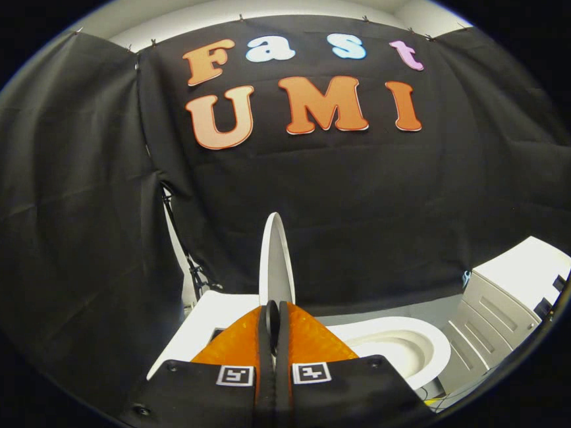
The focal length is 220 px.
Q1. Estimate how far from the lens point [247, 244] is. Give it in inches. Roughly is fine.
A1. It's about 46 inches away.

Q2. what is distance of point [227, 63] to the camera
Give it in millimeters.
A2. Close to 835 millimeters.

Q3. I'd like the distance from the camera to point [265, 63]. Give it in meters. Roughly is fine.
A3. The camera is 0.83 meters from point [265, 63].

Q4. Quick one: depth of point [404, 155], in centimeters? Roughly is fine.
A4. Its depth is about 94 centimeters.

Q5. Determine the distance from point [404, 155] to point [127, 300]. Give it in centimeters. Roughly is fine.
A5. Best guess: 153 centimeters.

